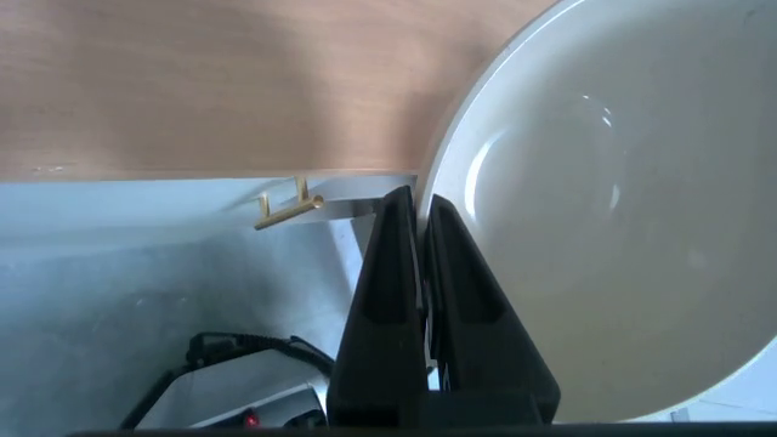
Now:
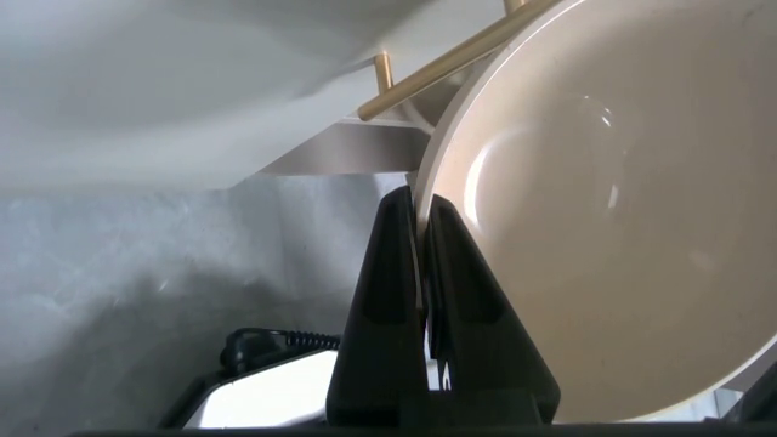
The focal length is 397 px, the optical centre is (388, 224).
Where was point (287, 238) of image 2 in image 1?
[250, 275]
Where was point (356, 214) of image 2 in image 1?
[311, 253]
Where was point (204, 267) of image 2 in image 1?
[180, 301]
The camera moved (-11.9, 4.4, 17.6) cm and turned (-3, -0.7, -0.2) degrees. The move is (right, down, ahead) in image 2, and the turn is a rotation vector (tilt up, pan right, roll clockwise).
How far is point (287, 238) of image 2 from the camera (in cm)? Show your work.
In image 1: (250, 275)
Lens distortion: small
With the camera's turn undone = (250, 275) rotated by (3, 0.7, 0.2) degrees = (256, 253)
Disparity in x = 256 - 287 = -31 px
Pixels from centre = 256 - 388 = -132 px
Depth = (focal length * move right - pixels from centre * move ahead) / disparity = (397 * (-11.9) - (-132) * 17.6) / (-31) = (-4724.3 - (-2323.2)) / (-31) = -2401.1 / (-31) = 77.5 cm
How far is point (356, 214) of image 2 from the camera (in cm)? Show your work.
In image 1: (311, 253)
Lens distortion: small
With the camera's turn undone = (311, 253) rotated by (3, 0.7, 0.2) degrees = (316, 232)
Disparity in x = 316 - 356 = -40 px
Pixels from centre = 316 - 388 = -72 px
Depth = (focal length * move right - pixels from centre * move ahead) / disparity = (397 * (-11.9) - (-72) * 17.6) / (-40) = (-4724.3 - (-1267.2)) / (-40) = -3457.1 / (-40) = 86.4 cm
